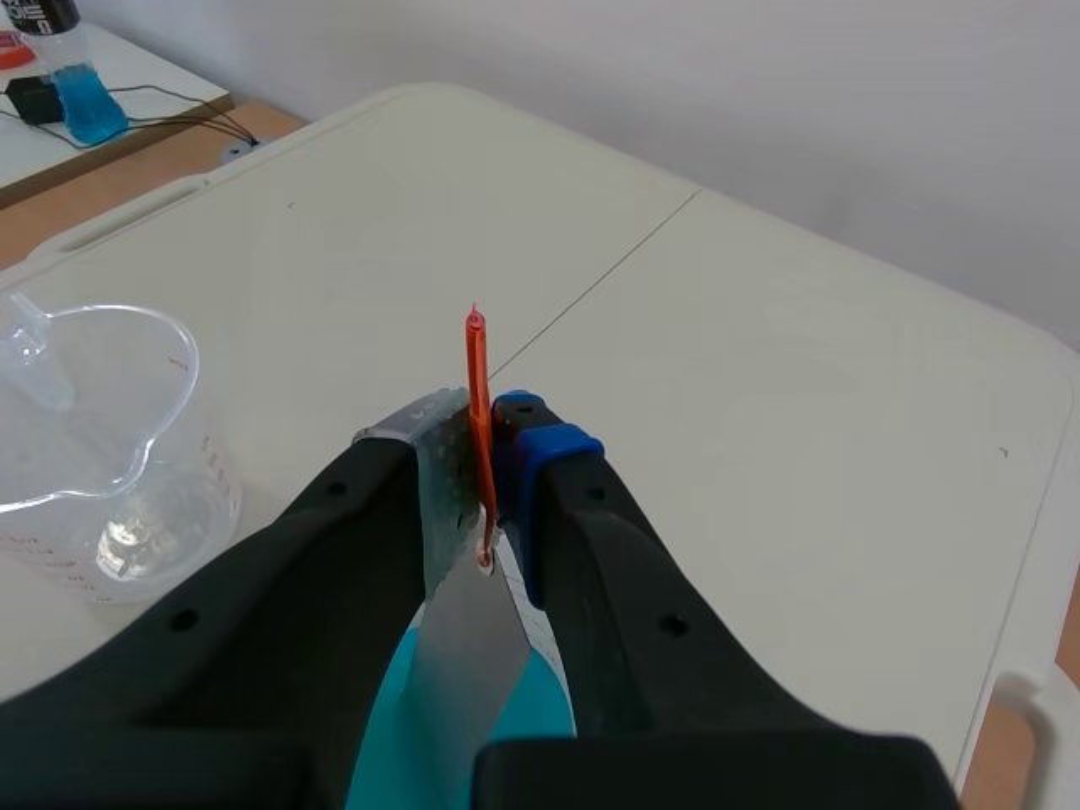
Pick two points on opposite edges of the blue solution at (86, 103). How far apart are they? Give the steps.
Actual size ≈ 5.8 cm
Edge pixels: (64, 114), (107, 93)
Apparent size = √((107 − 64)² + (114 − 93)²) = 48 px
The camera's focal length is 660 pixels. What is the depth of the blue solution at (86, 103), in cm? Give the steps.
Distance from the camera = focal length × actual size ÷ apparent size = 660 × 5.8 ÷ 48 = 79.8 cm
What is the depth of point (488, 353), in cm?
35.4
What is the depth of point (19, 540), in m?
0.212
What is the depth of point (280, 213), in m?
0.424
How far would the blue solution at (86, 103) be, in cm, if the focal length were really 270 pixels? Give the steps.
Distance from the camera = focal length × actual size ÷ apparent size = 270 × 5.8 ÷ 48 = 32.6 cm
